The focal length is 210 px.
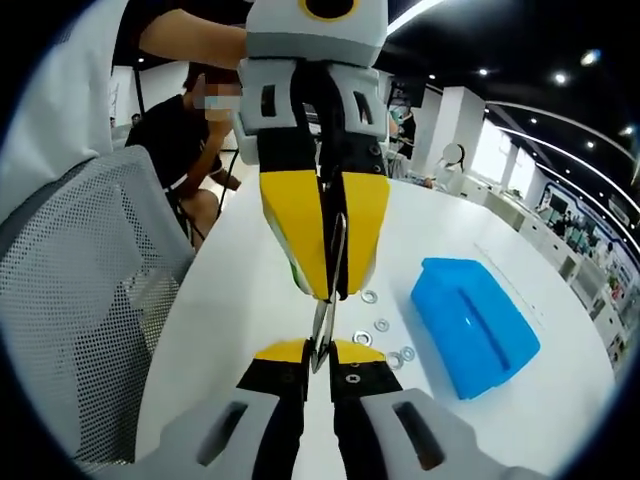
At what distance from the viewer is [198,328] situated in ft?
0.51

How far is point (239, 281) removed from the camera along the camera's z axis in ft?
0.71

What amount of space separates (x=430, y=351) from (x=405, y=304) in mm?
68

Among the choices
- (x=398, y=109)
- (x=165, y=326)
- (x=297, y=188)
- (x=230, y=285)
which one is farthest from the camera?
(x=398, y=109)

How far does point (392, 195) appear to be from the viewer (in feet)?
1.98

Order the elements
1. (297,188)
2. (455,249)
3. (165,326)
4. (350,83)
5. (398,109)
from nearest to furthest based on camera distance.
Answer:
(297,188) → (350,83) → (165,326) → (455,249) → (398,109)

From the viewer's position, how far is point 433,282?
0.20m

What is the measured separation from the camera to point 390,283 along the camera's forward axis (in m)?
0.26

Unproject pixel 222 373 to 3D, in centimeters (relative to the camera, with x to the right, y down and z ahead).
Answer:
(-7.7, 10.1, 12.9)

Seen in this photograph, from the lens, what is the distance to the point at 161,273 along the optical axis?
19.7cm

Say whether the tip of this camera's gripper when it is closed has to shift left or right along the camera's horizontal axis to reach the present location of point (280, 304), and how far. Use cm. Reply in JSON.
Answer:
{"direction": "left", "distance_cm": 4.5}

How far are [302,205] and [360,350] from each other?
72 mm

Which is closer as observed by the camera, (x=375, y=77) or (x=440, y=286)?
(x=375, y=77)

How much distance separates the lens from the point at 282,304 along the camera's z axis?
0.667 feet

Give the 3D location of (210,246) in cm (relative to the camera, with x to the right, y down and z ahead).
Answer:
(-14.7, 0.2, 25.4)

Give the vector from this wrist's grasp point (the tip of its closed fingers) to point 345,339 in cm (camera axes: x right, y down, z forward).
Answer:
(1.8, 2.6, 5.6)

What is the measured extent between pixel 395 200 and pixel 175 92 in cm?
482.1

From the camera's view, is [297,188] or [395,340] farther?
[395,340]

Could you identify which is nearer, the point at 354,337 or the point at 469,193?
the point at 354,337

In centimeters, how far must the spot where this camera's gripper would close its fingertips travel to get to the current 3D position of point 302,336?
5.9

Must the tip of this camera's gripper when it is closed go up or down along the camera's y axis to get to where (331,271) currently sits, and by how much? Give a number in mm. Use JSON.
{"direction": "up", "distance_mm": 52}

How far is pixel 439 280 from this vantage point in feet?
0.64

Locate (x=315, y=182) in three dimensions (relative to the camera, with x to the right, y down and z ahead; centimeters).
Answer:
(-0.2, -2.2, 7.1)

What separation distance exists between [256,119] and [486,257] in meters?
0.53

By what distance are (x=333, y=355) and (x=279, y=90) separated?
0.425 ft

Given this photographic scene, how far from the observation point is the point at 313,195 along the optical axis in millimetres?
71

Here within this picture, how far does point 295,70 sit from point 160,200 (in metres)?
0.21
